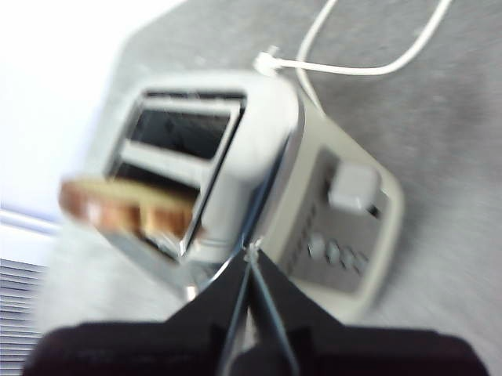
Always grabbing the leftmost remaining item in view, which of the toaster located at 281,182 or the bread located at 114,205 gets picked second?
The toaster.

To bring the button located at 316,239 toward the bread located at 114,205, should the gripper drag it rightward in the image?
No.

